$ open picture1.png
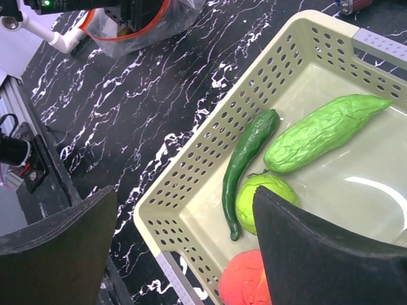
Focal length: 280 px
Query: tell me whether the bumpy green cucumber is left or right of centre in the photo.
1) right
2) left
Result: 1
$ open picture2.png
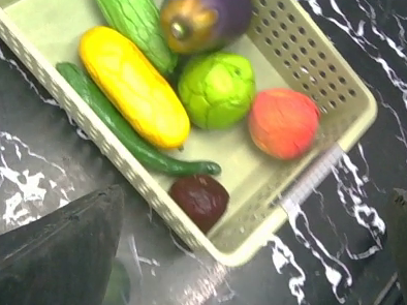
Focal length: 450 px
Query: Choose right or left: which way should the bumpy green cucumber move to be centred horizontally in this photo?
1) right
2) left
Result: 1
